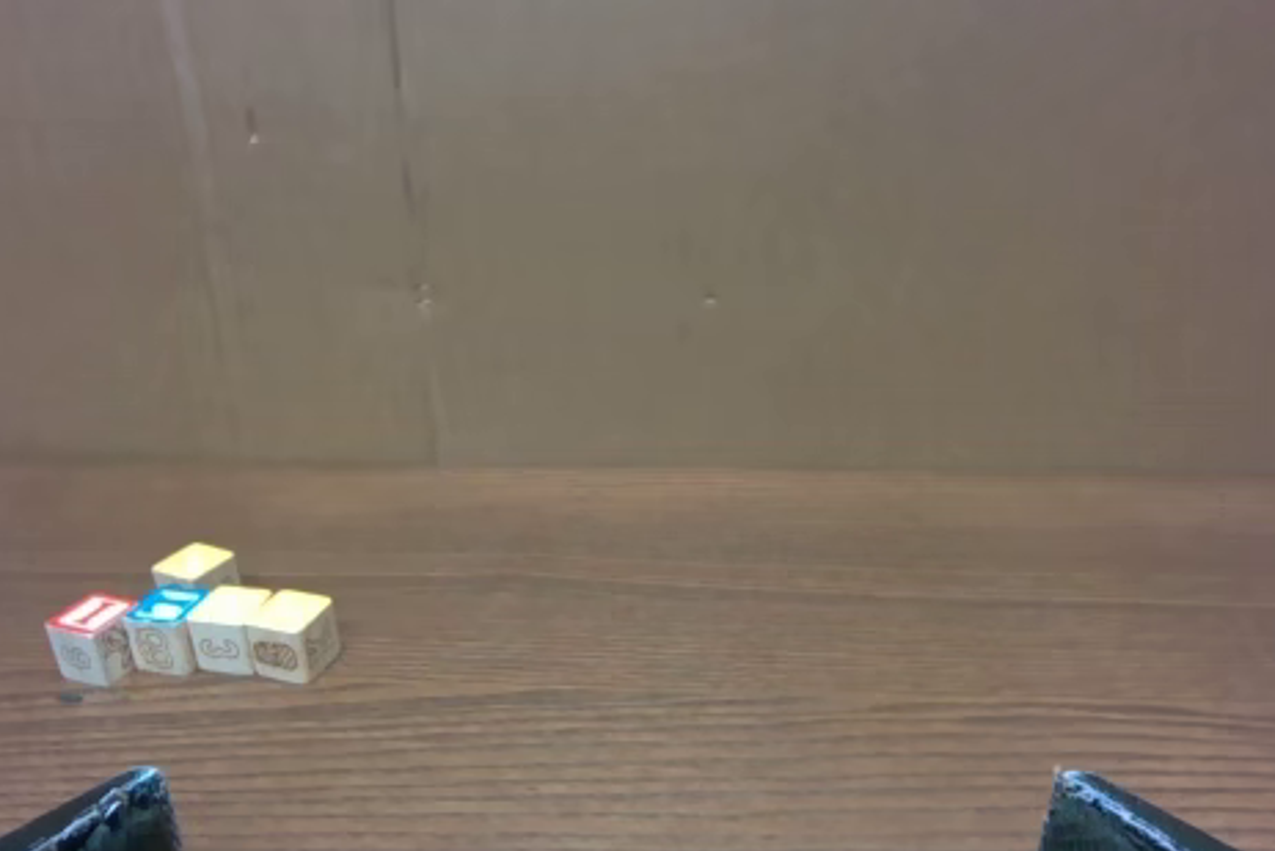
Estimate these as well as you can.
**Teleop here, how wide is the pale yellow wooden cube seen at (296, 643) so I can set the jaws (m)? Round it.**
0.04 meters

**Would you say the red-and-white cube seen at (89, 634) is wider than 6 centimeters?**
No

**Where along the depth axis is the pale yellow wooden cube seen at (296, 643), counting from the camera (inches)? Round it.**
16 inches

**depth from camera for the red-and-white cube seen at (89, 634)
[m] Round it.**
0.41 meters

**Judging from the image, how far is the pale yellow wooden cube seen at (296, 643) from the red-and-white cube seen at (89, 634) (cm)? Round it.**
10 centimeters

